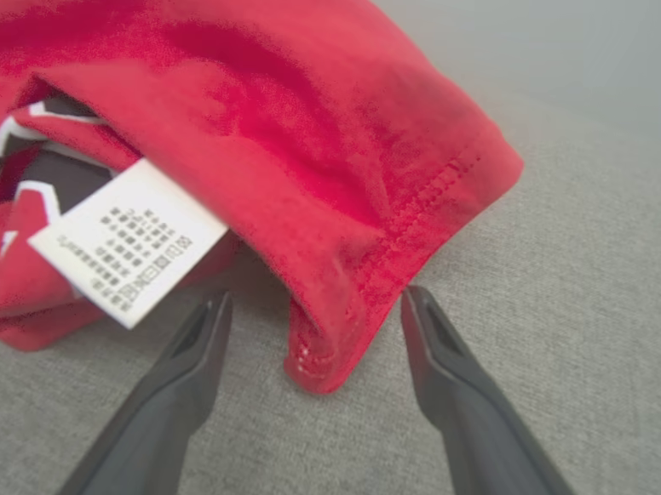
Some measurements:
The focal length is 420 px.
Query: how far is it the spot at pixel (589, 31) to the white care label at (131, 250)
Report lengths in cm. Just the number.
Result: 56.5
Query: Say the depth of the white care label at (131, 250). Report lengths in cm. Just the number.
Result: 8.4
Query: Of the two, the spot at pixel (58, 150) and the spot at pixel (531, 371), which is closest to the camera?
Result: spot at pixel (58, 150)
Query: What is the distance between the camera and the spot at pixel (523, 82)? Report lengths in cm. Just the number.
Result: 53.4
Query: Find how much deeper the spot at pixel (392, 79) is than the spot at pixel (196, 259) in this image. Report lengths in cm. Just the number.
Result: 2.1
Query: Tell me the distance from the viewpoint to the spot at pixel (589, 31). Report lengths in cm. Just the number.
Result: 47.1
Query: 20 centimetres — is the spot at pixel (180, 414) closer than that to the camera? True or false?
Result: true
